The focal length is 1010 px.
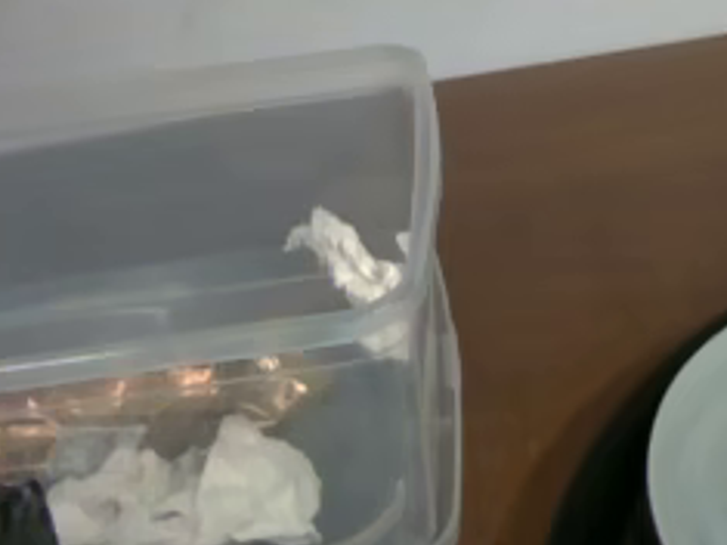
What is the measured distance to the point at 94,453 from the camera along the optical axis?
1.146 feet

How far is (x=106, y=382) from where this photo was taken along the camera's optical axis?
33.9cm

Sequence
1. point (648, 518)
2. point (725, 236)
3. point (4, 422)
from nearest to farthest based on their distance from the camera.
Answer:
point (648, 518), point (4, 422), point (725, 236)

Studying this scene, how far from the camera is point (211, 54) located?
61.3 cm

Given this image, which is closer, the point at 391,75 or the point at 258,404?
the point at 258,404

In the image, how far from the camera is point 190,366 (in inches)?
13.13

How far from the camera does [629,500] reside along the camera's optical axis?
311mm

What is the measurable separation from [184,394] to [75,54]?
332 mm

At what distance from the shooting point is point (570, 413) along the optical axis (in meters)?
0.364

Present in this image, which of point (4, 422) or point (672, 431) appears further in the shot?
point (4, 422)

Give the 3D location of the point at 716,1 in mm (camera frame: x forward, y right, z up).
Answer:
(606, 225, 173)

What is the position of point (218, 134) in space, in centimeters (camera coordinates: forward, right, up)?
(42.3, -5.7, 5.7)

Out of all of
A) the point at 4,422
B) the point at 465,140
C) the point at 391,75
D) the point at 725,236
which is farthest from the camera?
the point at 465,140

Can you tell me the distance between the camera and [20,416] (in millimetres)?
339

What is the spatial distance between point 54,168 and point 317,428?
0.175 m

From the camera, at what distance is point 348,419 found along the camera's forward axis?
1.142 ft

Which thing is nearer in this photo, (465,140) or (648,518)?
(648,518)

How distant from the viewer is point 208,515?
12.07 inches

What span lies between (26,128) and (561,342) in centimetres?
23.7

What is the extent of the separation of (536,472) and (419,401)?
0.159ft

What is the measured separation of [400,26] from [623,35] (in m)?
0.142

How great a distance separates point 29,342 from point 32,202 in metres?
0.058

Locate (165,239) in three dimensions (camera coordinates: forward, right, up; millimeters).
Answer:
(455, -82, 15)
